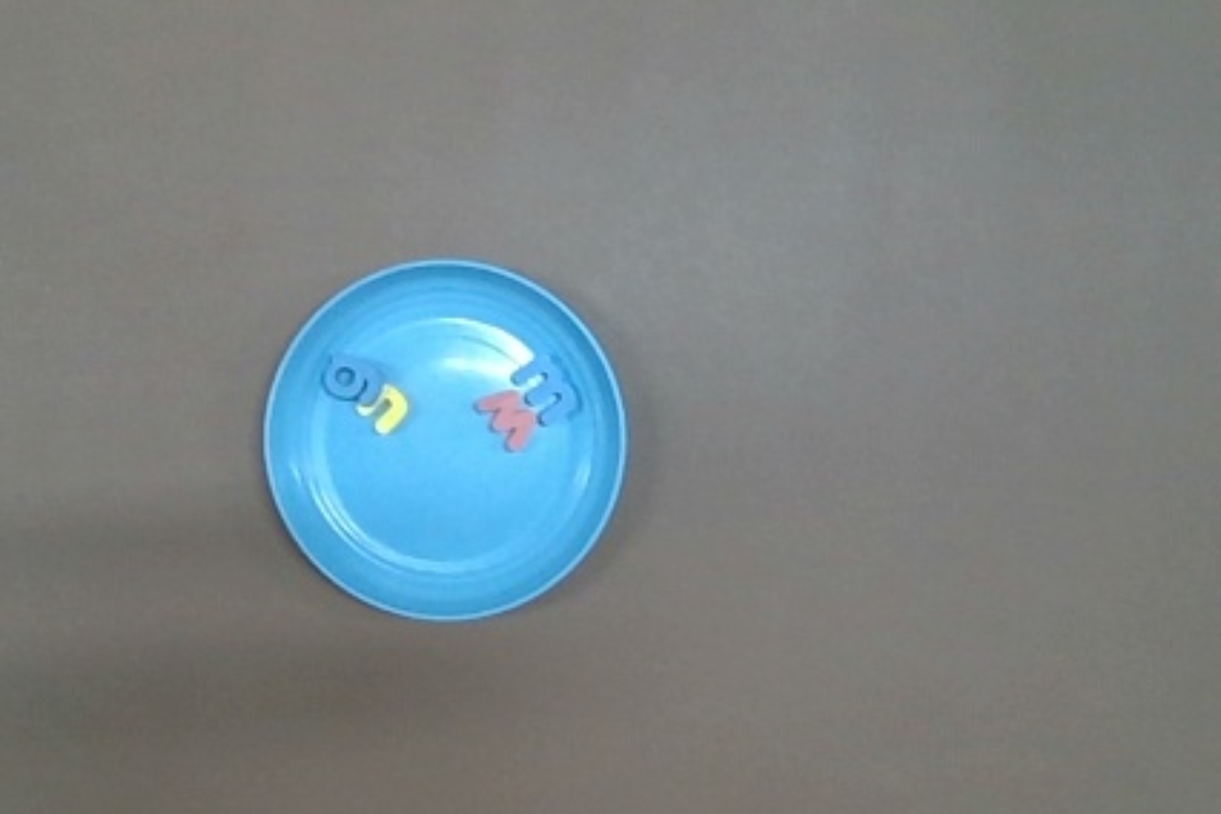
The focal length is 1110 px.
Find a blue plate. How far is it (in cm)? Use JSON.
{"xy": [442, 428], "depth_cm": 62.3}
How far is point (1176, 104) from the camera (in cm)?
61.1
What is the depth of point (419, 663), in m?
0.641
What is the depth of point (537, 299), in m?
0.604
